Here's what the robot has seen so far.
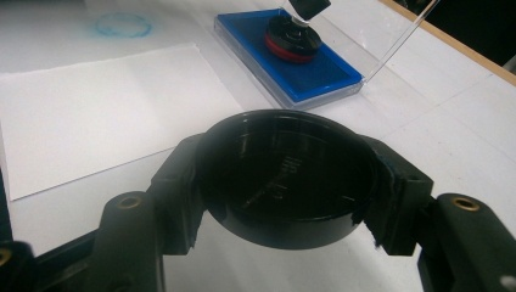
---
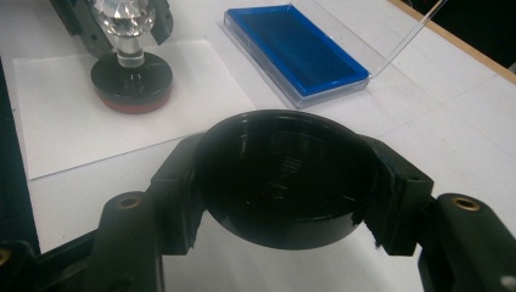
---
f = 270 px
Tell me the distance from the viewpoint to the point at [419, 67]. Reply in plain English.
I'd estimate 314 mm.
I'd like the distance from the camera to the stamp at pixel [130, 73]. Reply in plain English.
Approximately 171 mm.
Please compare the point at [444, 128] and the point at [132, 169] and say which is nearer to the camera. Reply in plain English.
The point at [132, 169] is closest.
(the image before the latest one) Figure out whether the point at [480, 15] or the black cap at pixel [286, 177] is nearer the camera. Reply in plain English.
The black cap at pixel [286, 177] is in front.
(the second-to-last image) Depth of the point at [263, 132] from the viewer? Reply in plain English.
122 mm from the camera.
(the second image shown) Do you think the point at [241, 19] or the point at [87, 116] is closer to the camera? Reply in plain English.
The nearer one is the point at [87, 116].
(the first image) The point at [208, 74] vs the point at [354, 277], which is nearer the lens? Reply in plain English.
The point at [354, 277] is closer to the camera.
